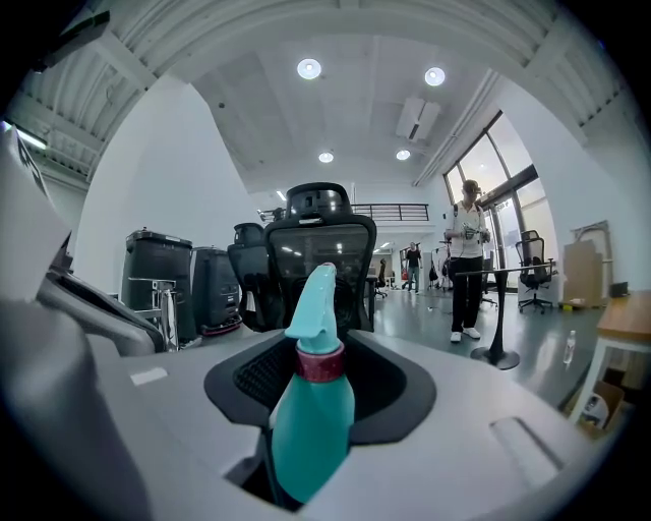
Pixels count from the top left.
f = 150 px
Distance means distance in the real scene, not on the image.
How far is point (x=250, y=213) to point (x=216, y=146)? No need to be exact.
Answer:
approximately 1.7 m
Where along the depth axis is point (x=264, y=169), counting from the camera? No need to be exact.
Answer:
approximately 5.8 m
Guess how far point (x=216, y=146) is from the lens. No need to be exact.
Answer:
approximately 2.0 m
